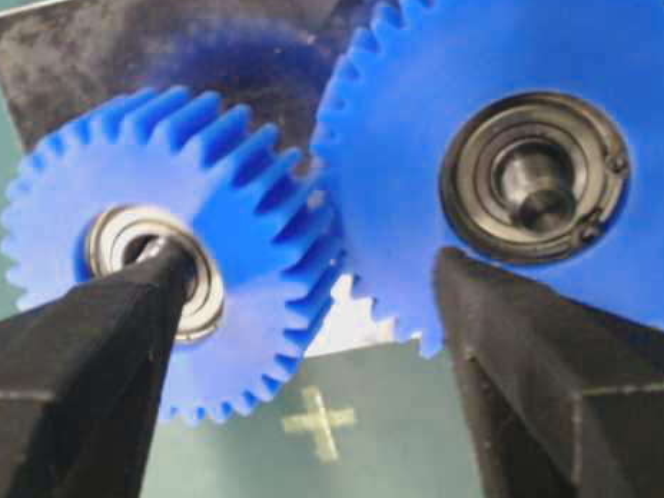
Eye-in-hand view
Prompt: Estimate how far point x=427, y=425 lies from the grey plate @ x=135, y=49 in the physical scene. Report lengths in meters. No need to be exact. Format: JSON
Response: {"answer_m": 0.13}

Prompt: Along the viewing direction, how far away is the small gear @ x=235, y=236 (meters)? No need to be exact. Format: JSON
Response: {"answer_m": 0.16}

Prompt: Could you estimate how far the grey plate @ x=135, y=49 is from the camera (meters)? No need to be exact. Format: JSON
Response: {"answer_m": 0.21}

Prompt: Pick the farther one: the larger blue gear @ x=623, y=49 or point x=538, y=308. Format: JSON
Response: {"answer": "larger blue gear @ x=623, y=49"}

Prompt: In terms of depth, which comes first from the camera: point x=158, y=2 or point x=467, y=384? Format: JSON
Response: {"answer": "point x=467, y=384"}

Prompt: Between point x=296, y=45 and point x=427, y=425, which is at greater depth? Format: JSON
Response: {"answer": "point x=427, y=425"}

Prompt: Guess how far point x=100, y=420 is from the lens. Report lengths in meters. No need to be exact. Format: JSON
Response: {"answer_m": 0.11}

